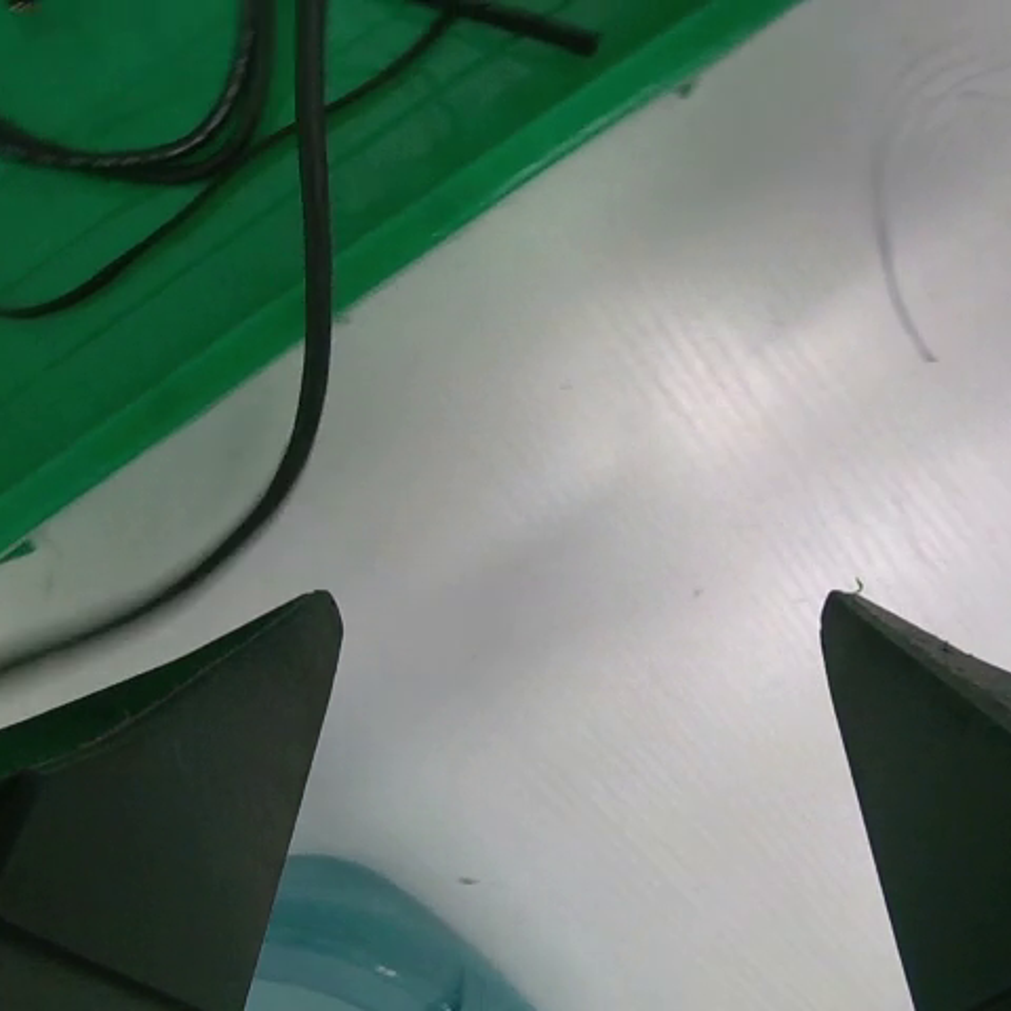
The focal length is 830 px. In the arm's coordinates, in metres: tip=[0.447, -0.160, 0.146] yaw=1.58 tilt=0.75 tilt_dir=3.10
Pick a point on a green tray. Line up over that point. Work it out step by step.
Green tray: pixel (30, 411)
Where the gripper would land: (563, 516)
Offset right in the picture ≈ -0.170 m
Offset up in the picture ≈ 0.037 m
Picture right, in the arm's axes = (cos(yaw), sin(yaw)) = (cos(1.58), sin(1.58)) = (-0.009, 1.000)
Picture up, in the arm's axes = (-sin(yaw), cos(yaw)) = (-1.000, -0.009)
Move = offset right × picture right + offset up × picture up = -0.170 × (-0.009, 1.000) + 0.037 × (-1.000, -0.009) = (-0.035, -0.170) m
Target = tip + move = (0.447, -0.160) + (-0.035, -0.170) = (0.412, -0.330) m
Length of the move = √((-0.035)² + (-0.170)²) = 0.174 m
Lined up to begin with (within 0.02 m)? 0.174 ≥ 0.02, so no
